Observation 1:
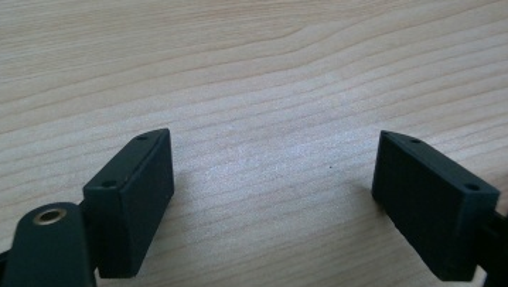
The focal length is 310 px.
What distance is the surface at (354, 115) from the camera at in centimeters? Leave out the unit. 12.4
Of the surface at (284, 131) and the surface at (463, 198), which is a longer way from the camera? surface at (284, 131)
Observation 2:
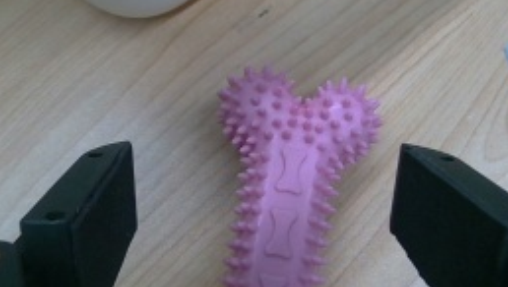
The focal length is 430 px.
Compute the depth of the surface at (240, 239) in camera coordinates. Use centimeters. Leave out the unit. 13.8
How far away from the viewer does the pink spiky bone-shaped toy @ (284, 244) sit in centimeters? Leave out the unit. 13.3
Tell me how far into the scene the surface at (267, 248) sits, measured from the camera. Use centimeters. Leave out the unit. 13.3
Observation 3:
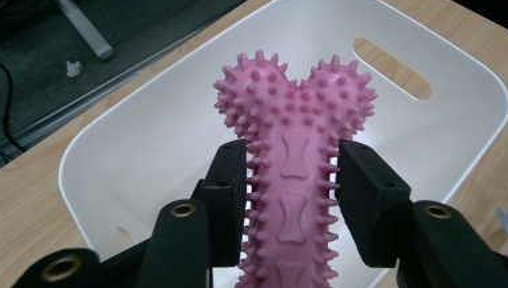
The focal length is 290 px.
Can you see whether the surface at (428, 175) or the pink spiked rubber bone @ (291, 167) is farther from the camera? surface at (428, 175)
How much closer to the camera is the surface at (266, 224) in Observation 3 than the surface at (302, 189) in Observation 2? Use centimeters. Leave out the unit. 5.8
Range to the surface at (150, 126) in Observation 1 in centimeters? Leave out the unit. 11.9
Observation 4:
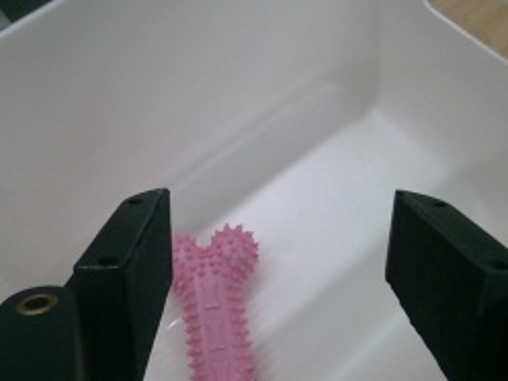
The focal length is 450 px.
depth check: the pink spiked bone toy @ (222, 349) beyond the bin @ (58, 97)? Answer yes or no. Yes.
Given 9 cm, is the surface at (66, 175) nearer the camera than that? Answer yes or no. No.
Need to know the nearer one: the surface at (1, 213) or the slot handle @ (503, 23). surface at (1, 213)
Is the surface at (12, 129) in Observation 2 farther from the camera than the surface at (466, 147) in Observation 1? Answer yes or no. Yes.
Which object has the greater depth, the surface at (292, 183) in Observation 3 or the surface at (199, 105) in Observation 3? surface at (199, 105) in Observation 3
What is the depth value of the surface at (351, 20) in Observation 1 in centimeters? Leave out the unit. 14.8
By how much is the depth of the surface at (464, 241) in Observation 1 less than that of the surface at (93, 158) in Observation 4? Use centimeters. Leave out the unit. 15.4
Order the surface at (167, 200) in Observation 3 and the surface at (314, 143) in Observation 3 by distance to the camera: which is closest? surface at (314, 143) in Observation 3
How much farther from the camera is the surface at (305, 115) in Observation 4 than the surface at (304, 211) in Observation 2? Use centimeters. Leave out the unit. 16.7
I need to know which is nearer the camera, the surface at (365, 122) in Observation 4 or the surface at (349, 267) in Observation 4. surface at (349, 267) in Observation 4
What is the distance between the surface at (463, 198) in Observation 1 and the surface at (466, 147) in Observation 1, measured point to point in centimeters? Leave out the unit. 6.8
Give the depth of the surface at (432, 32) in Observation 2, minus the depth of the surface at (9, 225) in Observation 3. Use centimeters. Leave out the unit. -12.0
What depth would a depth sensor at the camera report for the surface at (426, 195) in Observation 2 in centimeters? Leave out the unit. 9.3
